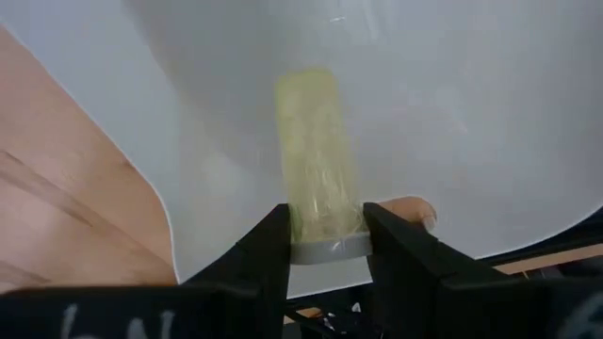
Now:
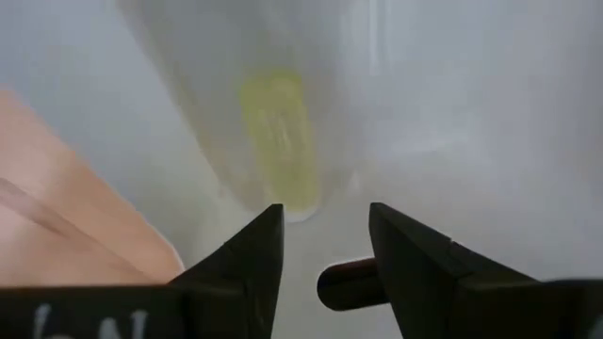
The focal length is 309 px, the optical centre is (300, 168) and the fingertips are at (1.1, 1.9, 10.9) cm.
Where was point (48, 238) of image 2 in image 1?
[79, 228]
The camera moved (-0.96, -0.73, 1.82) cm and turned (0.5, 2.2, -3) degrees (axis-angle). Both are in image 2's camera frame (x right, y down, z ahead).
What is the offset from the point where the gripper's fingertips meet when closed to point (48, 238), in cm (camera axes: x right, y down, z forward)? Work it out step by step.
Match in image 1: (79, 228)
Lens distortion: small
With the camera's turn undone = (79, 228) rotated by (-0.5, -2.2, 3) degrees = (57, 220)
Parallax in y = 220 - 238 = -18 px
Pixels from centre = 220 - 168 = 52 px
Depth = (focal length * move down - pixels from centre * move ahead) / parallax = (309 * (-0.73) - 52 * 1.82) / (-18) = (-225.57 - 94.64) / (-18) = -320.21 / (-18) = 17.8 cm
Right of the camera: about -14.7 cm
Down from the camera: about 4.1 cm
Offset = (right, down, depth) - fingertips = (-14.7, 4.1, 17.8) - (1.1, 1.9, 10.9) = (-15.8, 2.2, 6.9) cm
Between the fingers? no
